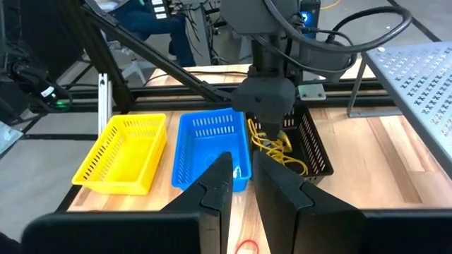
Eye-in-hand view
Only counting the approach direction, the blue bin located at [212, 130] is forward of the fingertip plane by 31.8 cm.
Seen from the camera, the yellow bin located at [118, 168] lies at a depth of 42.5 cm.
The sideways and vertical offset from the gripper's axis to the yellow bin located at [118, 168] is 20.9 cm to the left and 16.9 cm down.
From the hand's current position, the blue bin located at [212, 130] is to the left.
